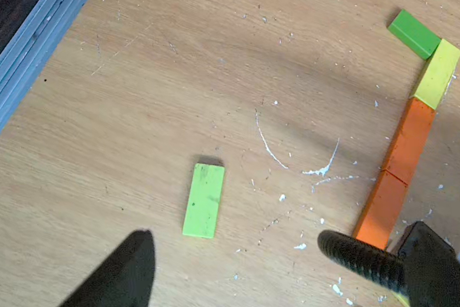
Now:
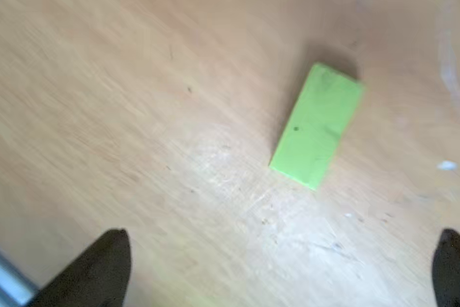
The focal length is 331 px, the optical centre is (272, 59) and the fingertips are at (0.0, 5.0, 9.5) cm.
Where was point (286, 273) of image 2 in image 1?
out of view
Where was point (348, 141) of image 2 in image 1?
[225, 204]
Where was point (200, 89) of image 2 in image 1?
[130, 206]
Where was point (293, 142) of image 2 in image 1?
[193, 213]
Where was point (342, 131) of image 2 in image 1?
[220, 197]
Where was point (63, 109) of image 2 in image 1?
[26, 258]
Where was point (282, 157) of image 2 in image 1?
[188, 225]
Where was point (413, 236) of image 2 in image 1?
[278, 247]
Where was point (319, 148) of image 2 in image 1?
[208, 211]
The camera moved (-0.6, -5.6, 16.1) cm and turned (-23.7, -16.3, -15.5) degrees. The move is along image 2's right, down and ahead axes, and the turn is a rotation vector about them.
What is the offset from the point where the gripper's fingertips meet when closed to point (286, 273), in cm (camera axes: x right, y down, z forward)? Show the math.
Match in image 1: out of view, so can't triangulate
Depth by eye: about 19.6 cm
Right of the camera: about 0.8 cm
Down from the camera: about 11.9 cm
From the fingertips = (right, down, depth) - fingertips = (0.8, 11.9, 19.6) - (0.0, 5.0, 9.5) = (0.8, 6.9, 10.1) cm
Between the fingers? no
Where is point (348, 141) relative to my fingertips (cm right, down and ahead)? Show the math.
Match in image 1: (225, 204)
Lens distortion: small, but non-square pixels can throw off triangulation
Depth by eye: about 18.8 cm
Right of the camera: about 4.3 cm
Down from the camera: about 4.4 cm
From the fingertips = (right, down, depth) - fingertips = (4.3, 4.4, 18.8) - (0.0, 5.0, 9.5) = (4.3, -0.6, 9.3) cm
Between the fingers? no
